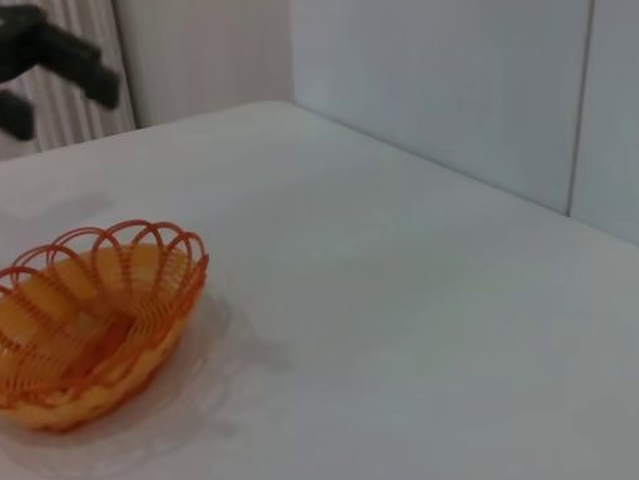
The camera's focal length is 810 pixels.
Need depth of the spot at (409,347) from the camera. Measure in mm. Answer: 462 mm
I'd like to know the distance between the spot at (46,473) and the spot at (409,347). Measure in mm. Answer: 204 mm
Compute the depth of the spot at (319,294) in camera coordinates. Measure in mm. Answer: 524 mm
Distance of the spot at (405,82) relative to the spot at (3,404) in mm? Answer: 470 mm
How far off is the spot at (160,274) from whoever took this picture in mm? Answer: 488 mm
